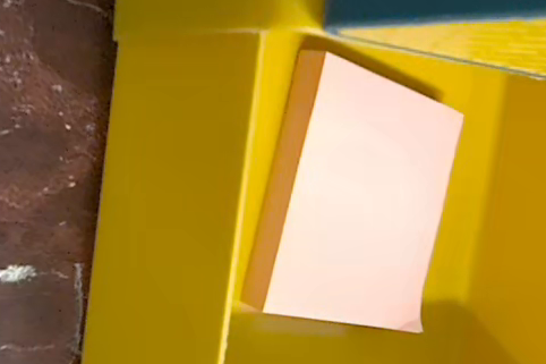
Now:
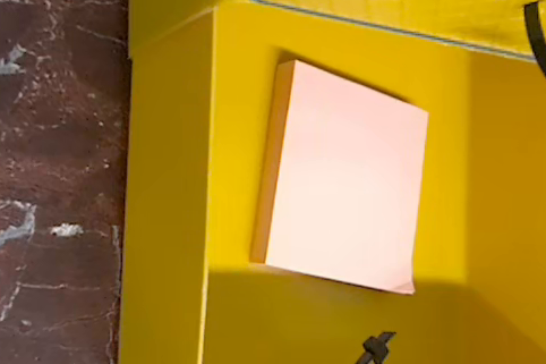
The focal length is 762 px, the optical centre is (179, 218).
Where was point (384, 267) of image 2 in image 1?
[395, 303]
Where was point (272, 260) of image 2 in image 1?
[272, 305]
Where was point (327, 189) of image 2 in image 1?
[351, 219]
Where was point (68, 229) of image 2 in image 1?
[16, 272]
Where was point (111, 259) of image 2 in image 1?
[71, 307]
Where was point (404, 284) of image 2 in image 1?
[413, 320]
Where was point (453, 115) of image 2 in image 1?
[485, 113]
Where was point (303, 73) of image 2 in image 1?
[332, 67]
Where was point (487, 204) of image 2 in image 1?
[507, 221]
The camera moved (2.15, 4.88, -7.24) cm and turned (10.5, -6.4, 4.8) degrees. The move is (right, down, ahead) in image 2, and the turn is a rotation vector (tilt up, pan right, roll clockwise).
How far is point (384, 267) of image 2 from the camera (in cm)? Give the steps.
Match in image 1: (395, 303)
Lens distortion: small, but non-square pixels can throw off triangulation
Depth ≈ 32.3 cm
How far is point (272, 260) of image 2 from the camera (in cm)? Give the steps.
Match in image 1: (272, 305)
Lens distortion: small, but non-square pixels can throw off triangulation
Depth ≈ 29.5 cm
